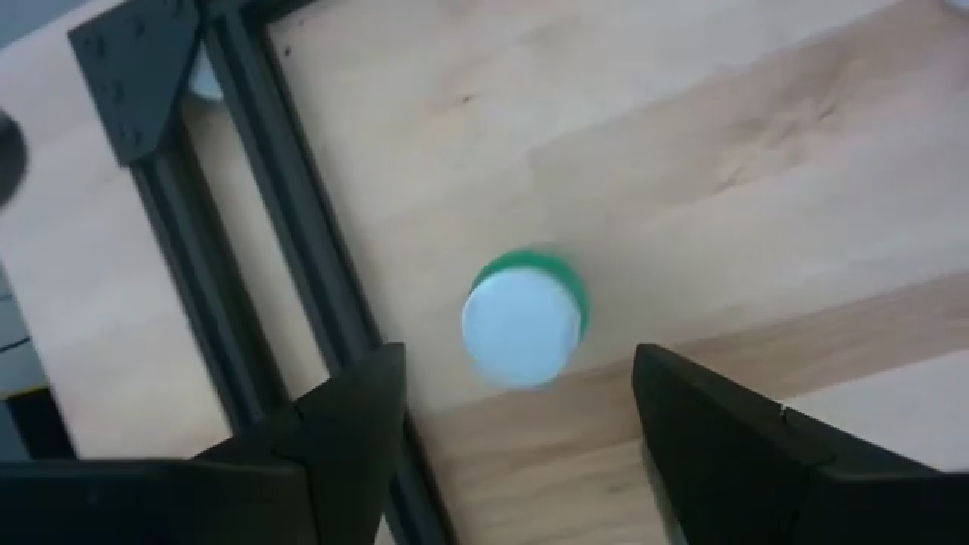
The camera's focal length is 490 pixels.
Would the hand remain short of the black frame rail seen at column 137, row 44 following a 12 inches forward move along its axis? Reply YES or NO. NO
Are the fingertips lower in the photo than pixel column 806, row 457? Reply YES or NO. NO
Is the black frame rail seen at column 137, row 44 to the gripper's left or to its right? left
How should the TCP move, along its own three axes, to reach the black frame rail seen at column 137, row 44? left: 6.1 inches, up: 3.1 inches, forward: 4.9 inches
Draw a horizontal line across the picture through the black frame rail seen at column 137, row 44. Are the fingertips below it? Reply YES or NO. YES
